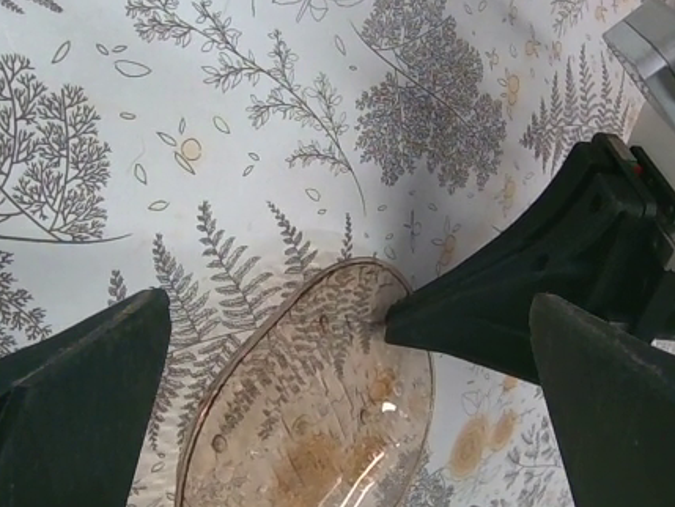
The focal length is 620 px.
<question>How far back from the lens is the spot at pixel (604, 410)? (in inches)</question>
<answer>4.2in</answer>
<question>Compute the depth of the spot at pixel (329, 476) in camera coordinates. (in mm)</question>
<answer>296mm</answer>
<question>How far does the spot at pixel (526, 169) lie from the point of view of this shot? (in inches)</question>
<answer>14.3in</answer>
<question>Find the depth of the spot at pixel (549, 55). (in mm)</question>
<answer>355mm</answer>
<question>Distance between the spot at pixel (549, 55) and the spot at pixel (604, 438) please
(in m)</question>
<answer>0.300m</answer>
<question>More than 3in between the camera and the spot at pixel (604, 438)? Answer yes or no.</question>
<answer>Yes</answer>
